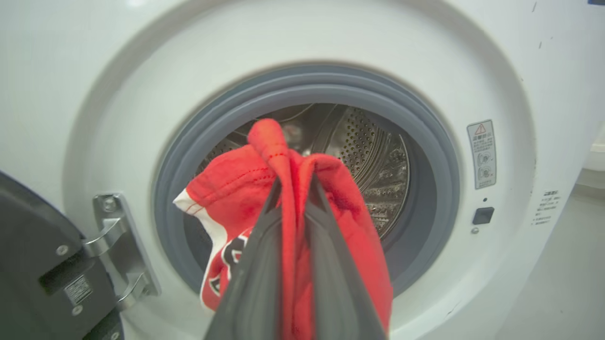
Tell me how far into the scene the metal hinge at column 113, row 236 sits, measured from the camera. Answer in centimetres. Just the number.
22.5
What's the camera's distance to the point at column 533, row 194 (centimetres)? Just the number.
24.7
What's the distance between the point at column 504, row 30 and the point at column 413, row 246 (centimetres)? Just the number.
25.4
